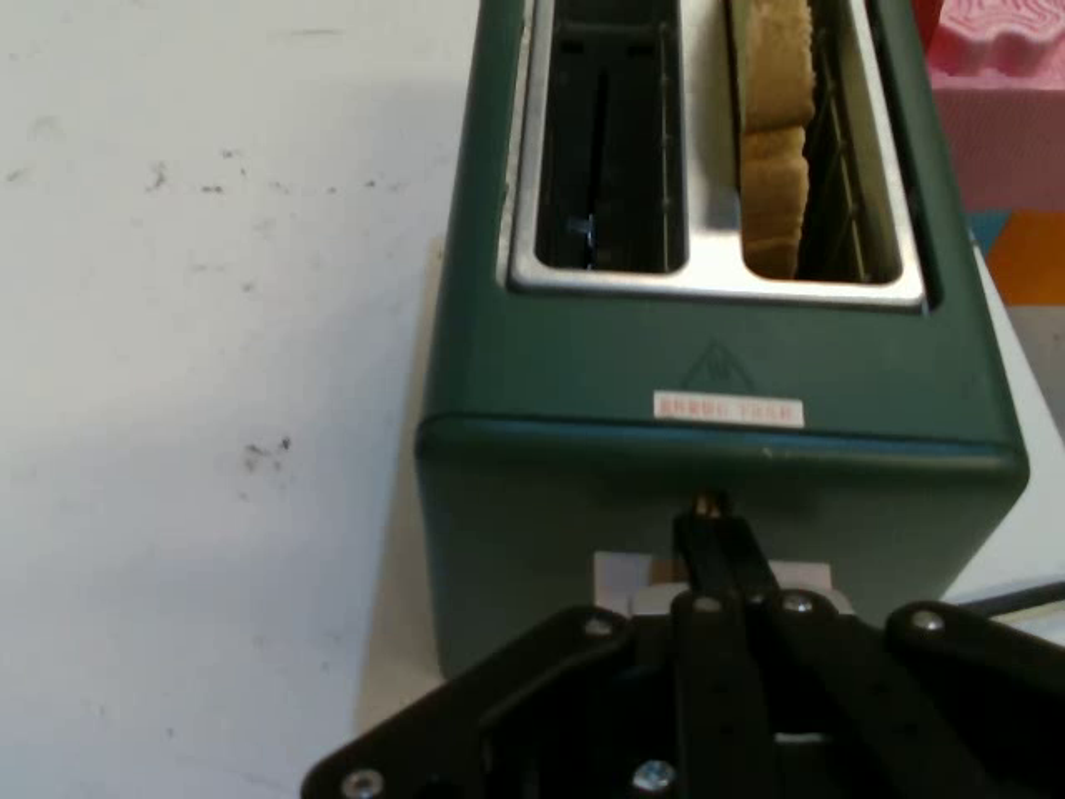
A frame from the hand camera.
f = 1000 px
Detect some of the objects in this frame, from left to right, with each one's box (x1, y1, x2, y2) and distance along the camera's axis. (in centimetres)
1. green toaster: [416, 0, 1028, 674]; 21.4 cm
2. bread slice: [732, 0, 815, 133]; 22.5 cm
3. bread slice: [741, 127, 809, 241]; 23.9 cm
4. bread slice: [744, 235, 800, 280]; 25.5 cm
5. pink block: [927, 0, 1065, 211]; 91.9 cm

